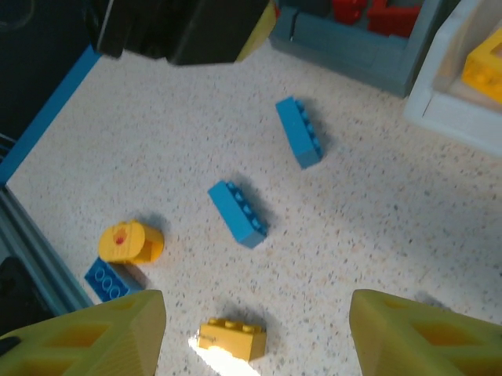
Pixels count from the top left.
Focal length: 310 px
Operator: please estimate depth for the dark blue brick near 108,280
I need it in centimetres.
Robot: Looks like 32.2cm.
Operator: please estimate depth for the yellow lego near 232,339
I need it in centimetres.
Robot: Looks like 23.9cm.
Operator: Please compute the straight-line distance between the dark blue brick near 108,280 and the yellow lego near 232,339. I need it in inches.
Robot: It comes to 6.3in.
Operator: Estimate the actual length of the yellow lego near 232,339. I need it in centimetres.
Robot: Maybe 5.6cm.
